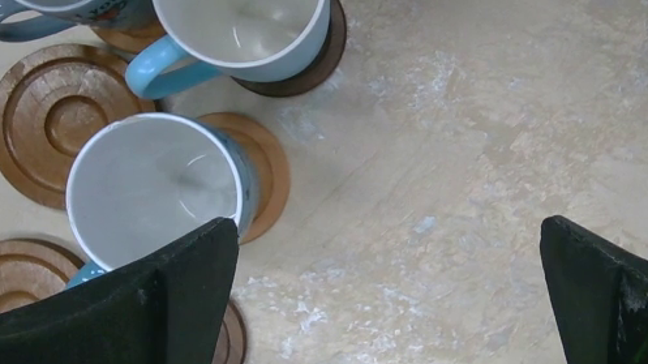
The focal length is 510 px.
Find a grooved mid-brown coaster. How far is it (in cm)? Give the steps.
Location: (65, 91)
Opposite edges: (3, 174), (114, 55)
Size in pixels = √((114 − 3)² + (174 − 55)²) = 163 px
Real size ≈ 10.6 cm
Depth = focal length × real size / size in pixels = 510 × 10.6 / 163 = 33.2 cm
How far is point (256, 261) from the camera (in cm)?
35.1
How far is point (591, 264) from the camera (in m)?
0.112
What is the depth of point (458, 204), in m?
0.360
